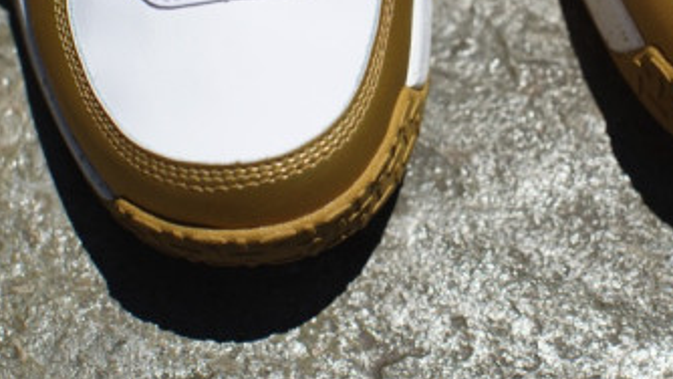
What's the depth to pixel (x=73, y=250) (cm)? Roughly 58.3 cm.
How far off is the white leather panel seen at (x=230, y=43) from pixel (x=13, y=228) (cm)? Best guess: 10.0 cm.
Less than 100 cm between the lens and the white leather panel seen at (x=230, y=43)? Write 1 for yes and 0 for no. 1
